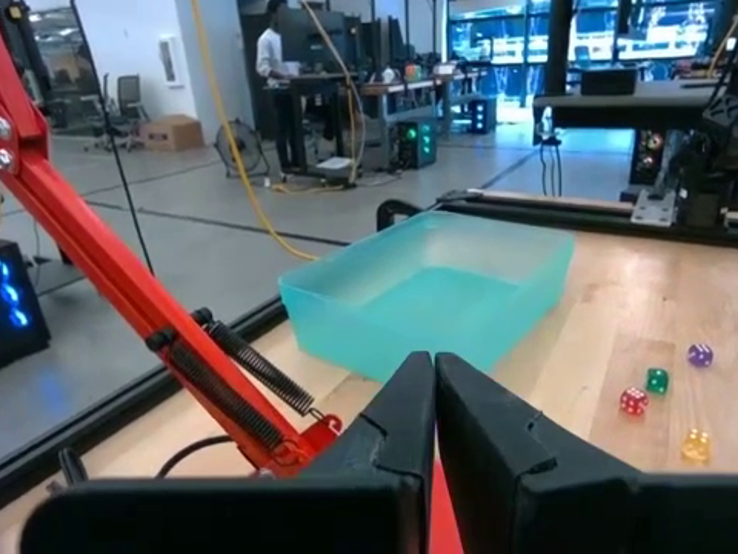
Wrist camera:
- the red die located at (634, 400) vertical displacement from end effector boresight, wrist camera: Down by 14cm.
- hand lateral shift for the red die located at (634, 400): Right by 16cm.
- the purple die located at (698, 353) left or right of hand: Right.
